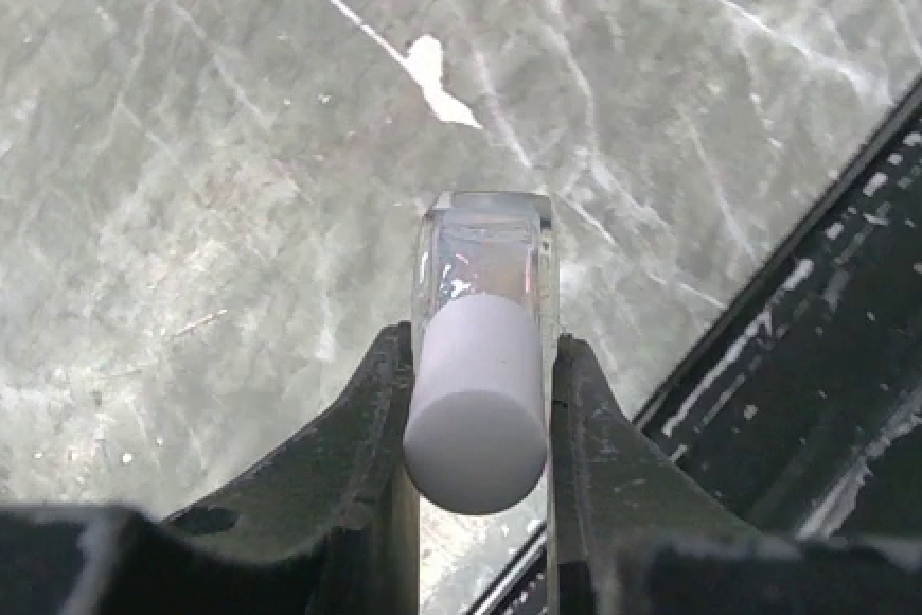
Using screen coordinates where y increases downward, is the dy needed to move a cursor from the white cap at (x=475, y=435) to the small bottle at (x=486, y=272) positive or negative?
negative
To drag a selection box from the center of the white cap at (x=475, y=435) to the center of the small bottle at (x=486, y=272) in top-origin pixel coordinates, would the y displacement be positive or negative?
negative
